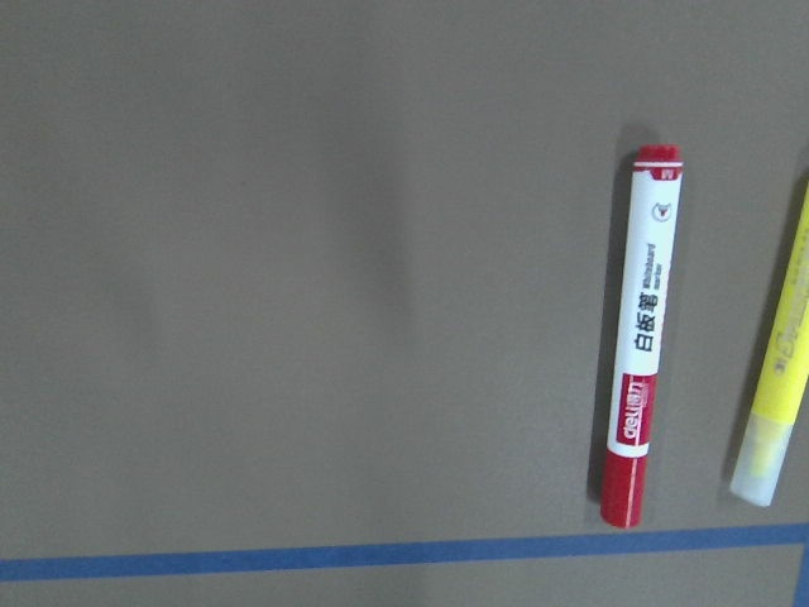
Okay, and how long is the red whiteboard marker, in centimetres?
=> 14.4 centimetres.
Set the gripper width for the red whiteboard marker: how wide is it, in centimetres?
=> 1.4 centimetres.
